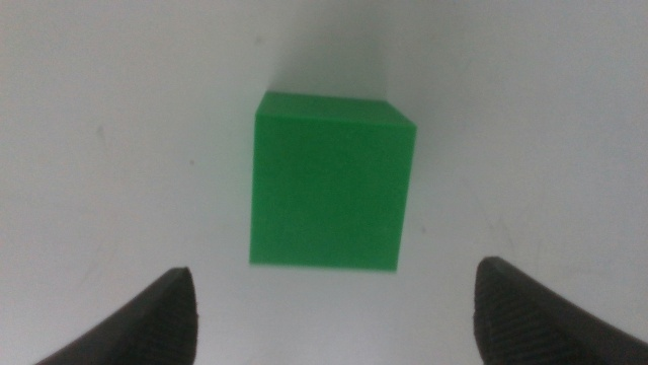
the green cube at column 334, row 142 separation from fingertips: 5 cm
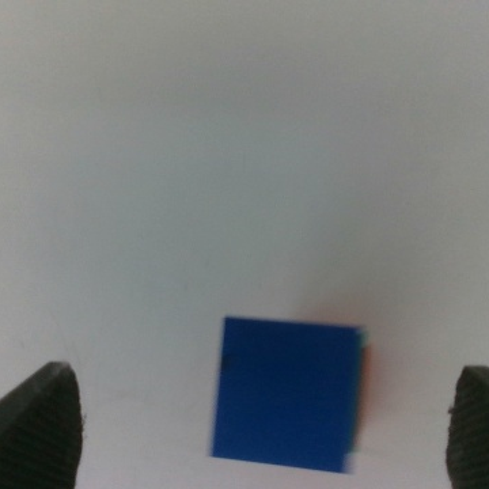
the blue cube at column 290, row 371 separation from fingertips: 10 cm
